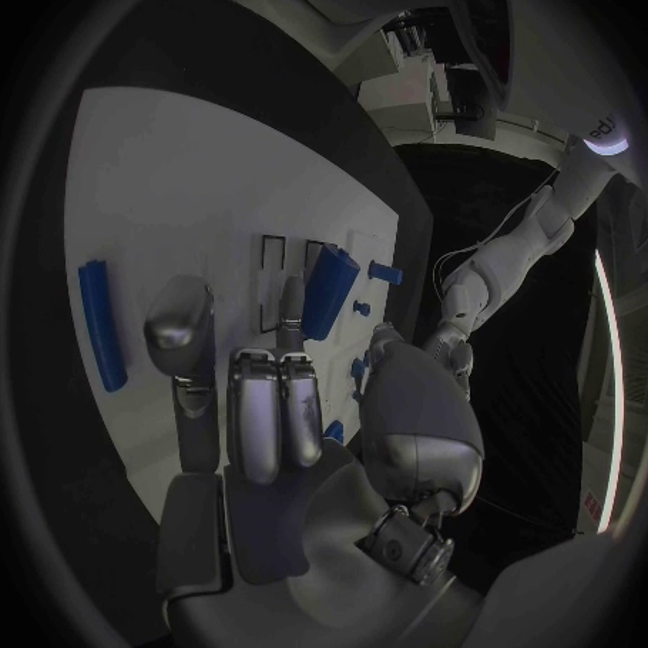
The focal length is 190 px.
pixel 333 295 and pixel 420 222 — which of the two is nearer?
pixel 333 295

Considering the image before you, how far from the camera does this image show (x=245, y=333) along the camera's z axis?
0.137 meters

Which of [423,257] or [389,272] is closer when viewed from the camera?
[389,272]

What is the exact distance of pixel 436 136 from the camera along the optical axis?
1069mm

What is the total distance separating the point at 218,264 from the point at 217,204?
0.030m

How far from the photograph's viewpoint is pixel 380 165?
23.5 cm

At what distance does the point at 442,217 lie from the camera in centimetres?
106.1

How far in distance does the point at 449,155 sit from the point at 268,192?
150.9 centimetres

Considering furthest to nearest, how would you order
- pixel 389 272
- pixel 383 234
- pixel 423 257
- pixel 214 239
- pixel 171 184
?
1. pixel 423 257
2. pixel 383 234
3. pixel 389 272
4. pixel 214 239
5. pixel 171 184

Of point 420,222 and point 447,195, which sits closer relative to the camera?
point 420,222

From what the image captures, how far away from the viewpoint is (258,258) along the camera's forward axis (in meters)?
0.130

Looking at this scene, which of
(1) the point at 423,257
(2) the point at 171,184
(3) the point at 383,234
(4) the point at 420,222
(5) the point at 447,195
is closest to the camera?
(2) the point at 171,184

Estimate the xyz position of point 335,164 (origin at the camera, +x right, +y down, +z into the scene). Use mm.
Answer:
(12, -128, 167)

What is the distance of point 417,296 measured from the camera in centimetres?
57.6

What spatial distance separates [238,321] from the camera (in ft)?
0.425

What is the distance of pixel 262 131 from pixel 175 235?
8.3 cm

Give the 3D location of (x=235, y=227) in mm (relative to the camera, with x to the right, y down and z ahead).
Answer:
(-57, -51, 111)

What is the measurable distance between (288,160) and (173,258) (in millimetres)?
101

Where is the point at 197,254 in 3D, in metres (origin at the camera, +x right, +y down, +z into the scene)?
(-0.075, -0.034, 0.096)

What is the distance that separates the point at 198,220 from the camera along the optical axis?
92 millimetres

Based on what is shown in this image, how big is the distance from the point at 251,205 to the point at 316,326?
8.8cm

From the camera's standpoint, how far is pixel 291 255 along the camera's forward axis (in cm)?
13.8

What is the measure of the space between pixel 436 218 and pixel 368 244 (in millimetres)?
1181
